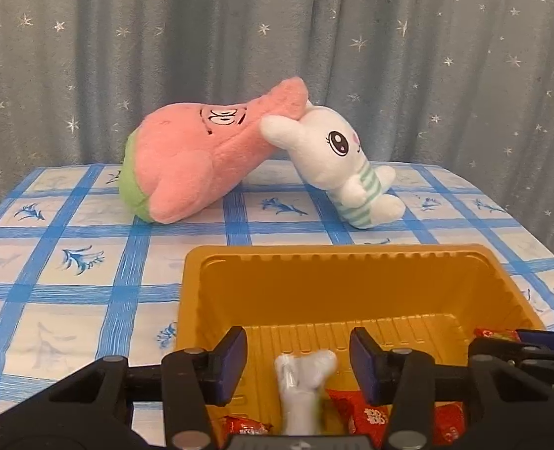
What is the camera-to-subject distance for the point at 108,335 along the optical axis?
280mm

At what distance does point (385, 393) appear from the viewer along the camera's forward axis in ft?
0.308

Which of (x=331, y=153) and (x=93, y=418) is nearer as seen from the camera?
(x=93, y=418)

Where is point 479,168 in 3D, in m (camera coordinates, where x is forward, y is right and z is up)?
(0.762, 0.468, 0.139)

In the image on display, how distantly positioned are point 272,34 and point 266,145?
228 mm

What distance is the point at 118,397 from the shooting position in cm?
7.4

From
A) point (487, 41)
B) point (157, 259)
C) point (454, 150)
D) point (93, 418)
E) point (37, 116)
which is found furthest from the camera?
point (454, 150)

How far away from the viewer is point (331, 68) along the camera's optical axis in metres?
0.609

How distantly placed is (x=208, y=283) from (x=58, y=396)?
202 mm

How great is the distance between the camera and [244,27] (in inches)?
20.33

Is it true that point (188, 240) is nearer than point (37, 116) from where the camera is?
Yes

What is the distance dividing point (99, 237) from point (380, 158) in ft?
1.648

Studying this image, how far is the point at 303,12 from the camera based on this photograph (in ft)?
1.653

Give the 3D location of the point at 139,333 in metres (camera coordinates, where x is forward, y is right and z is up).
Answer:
(0.286, -0.117, -0.089)

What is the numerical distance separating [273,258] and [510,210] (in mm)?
967

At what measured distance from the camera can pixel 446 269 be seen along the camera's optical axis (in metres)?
0.305

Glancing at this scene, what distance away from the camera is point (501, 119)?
693mm

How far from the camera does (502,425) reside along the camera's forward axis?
54 mm

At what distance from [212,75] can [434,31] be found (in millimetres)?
440

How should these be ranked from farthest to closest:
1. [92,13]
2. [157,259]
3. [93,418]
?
[92,13], [157,259], [93,418]

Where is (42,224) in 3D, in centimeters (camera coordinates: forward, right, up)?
(40.9, -30.4, 0.5)

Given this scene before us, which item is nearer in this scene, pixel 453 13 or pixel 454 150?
pixel 453 13

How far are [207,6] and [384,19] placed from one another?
31.1cm
